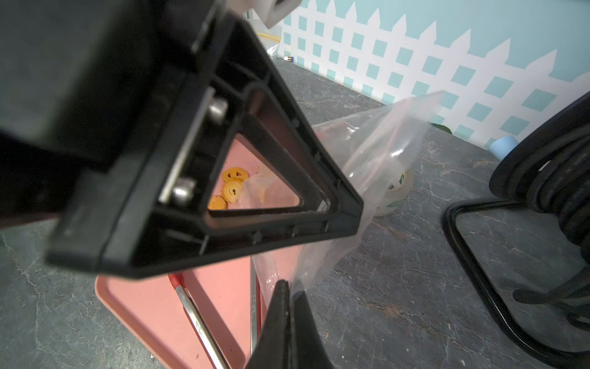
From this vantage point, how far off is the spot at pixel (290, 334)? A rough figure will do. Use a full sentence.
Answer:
The camera is separated from the spot at pixel (290, 334) by 0.07 metres.
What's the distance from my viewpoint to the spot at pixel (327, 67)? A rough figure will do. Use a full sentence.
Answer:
The picture puts the spot at pixel (327, 67) at a depth of 0.60 metres.
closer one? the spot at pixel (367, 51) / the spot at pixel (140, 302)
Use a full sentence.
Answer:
In the comparison between the spot at pixel (367, 51) and the spot at pixel (140, 302), the closer to the camera is the spot at pixel (140, 302).
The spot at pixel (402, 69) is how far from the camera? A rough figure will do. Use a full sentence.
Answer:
The picture puts the spot at pixel (402, 69) at a depth of 0.47 metres.
